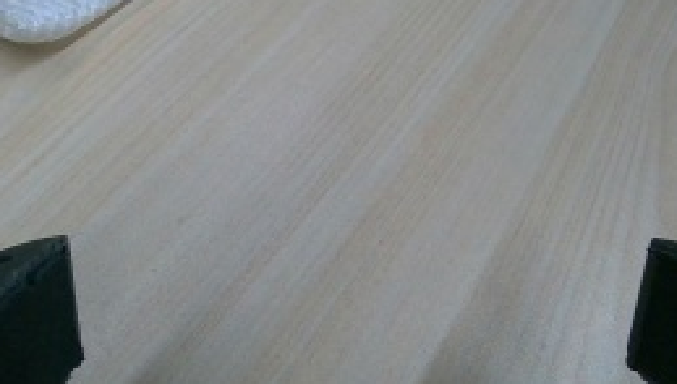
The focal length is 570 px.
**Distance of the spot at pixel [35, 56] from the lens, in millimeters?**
about 151 mm

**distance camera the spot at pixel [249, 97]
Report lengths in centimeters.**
about 15.3 cm

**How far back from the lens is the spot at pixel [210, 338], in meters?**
about 0.117 m

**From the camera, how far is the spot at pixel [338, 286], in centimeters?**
about 12.7 cm

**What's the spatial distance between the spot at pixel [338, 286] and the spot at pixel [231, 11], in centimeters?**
about 9.2 cm

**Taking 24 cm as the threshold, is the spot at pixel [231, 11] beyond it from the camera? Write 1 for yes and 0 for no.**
0

